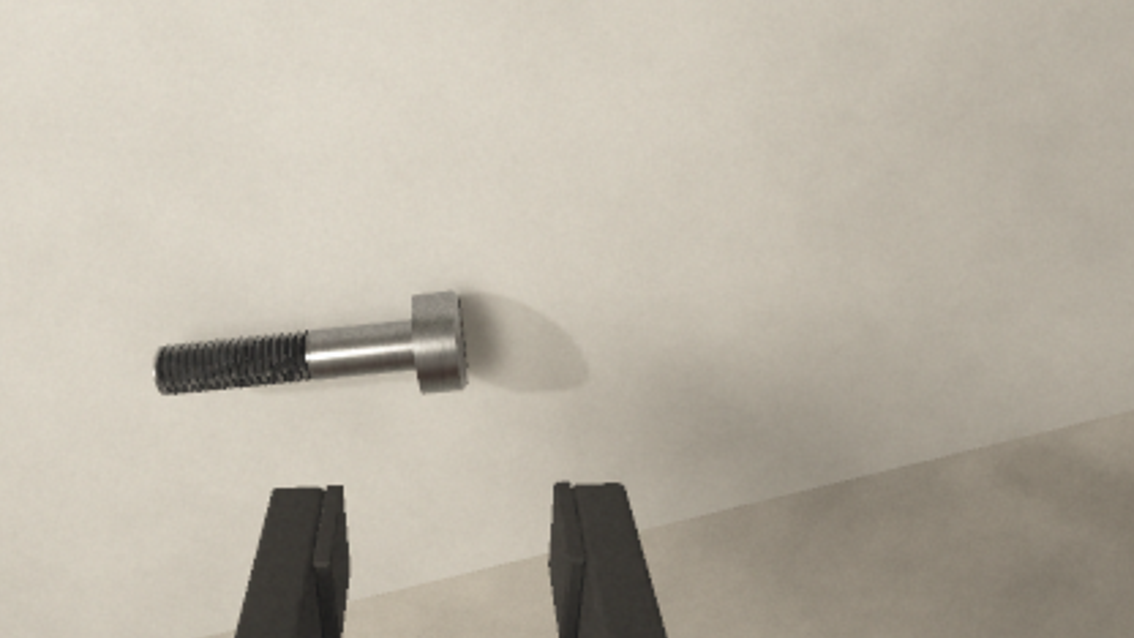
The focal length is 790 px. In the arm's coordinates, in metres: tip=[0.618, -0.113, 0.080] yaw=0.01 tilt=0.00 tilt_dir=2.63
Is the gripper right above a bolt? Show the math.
Bolt: at (328, 353)
Where the gripper would land: (446, 186)
Gap right in the image ≈ -0.035 m
Gap up in the image ≈ -0.044 m
Image right, in the arm's axes = (cos(yaw), sin(yaw)) = (cos(0.01), sin(0.01)) = (1.000, 0.010)
Image up, in the arm's axes = (-sin(yaw), cos(yaw)) = (-0.010, 1.000)
Move = gap right × image right + gap up × image up = -0.035 × (1.000, 0.010) + (-0.044) × (-0.010, 1.000) = (-0.035, -0.044) m
New position = tip + move = (0.618, -0.113) + (-0.035, -0.044) = (0.583, -0.157) m
Distance to move = √((-0.035)² + (-0.044)²) = 0.056 m
Lined up (within 0.02 m)? 0.056 ≥ 0.02, so no
